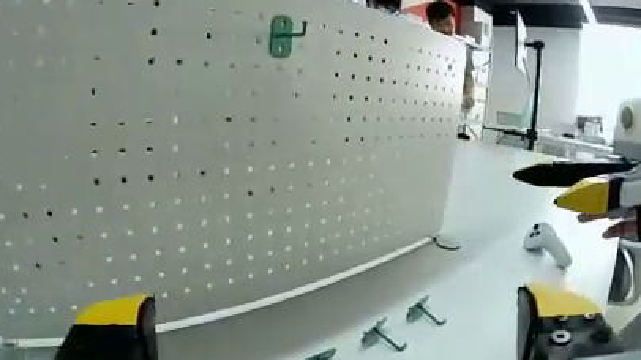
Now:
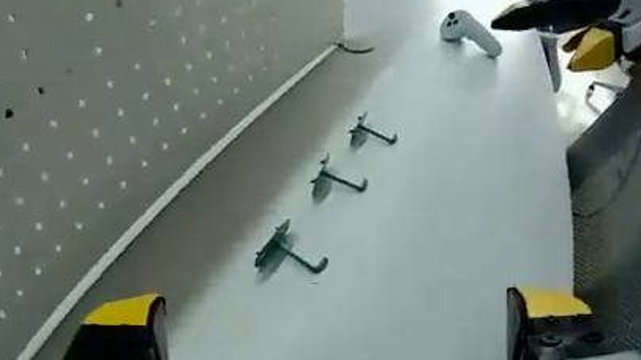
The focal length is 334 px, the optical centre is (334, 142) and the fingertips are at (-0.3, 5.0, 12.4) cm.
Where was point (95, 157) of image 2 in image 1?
[197, 239]
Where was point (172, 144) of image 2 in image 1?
[258, 259]
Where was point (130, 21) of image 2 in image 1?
[259, 160]
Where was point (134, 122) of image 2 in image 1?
[236, 231]
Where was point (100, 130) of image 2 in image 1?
[208, 222]
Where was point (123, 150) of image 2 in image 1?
[219, 246]
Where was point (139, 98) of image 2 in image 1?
[245, 216]
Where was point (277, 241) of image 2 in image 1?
[320, 359]
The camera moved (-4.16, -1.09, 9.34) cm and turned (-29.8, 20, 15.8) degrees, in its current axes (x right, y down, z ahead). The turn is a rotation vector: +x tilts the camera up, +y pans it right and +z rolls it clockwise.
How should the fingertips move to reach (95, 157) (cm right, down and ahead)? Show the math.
Same point in image 1: (197, 239)
Lens distortion: too large to triangulate
Estimated depth ≈ 19.9 cm
Right of the camera ≈ -17.5 cm
Down from the camera ≈ 1.1 cm
From the fingertips = (right, down, depth) - fingertips = (-17.5, 1.1, 19.9) - (-0.3, 5.0, 12.4) = (-17.2, -3.9, 7.5) cm
Between the fingers? no
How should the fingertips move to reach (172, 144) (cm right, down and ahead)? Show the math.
Same point in image 1: (258, 259)
Lens distortion: too large to triangulate
Estimated depth ≈ 27.3 cm
Right of the camera ≈ -14.4 cm
Down from the camera ≈ 0.2 cm
From the fingertips = (right, down, depth) - fingertips = (-14.4, 0.2, 27.3) - (-0.3, 5.0, 12.4) = (-14.1, -4.8, 14.9) cm
Between the fingers? no
